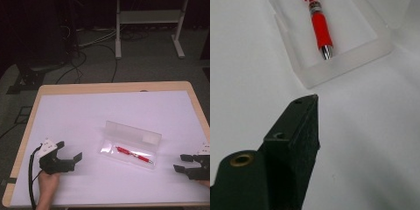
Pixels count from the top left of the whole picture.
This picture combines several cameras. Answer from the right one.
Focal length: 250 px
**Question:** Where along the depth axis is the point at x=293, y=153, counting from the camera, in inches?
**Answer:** About 3 inches.

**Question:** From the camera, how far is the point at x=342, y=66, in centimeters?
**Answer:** Depth: 17 centimeters.

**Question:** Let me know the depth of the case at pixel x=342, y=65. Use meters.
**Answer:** 0.17 meters, roughly.

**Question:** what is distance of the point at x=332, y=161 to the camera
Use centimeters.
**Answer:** 15 centimeters, roughly.

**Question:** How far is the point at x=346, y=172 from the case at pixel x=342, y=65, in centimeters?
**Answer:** I get 7 centimeters.

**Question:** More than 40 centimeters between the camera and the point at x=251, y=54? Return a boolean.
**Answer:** false

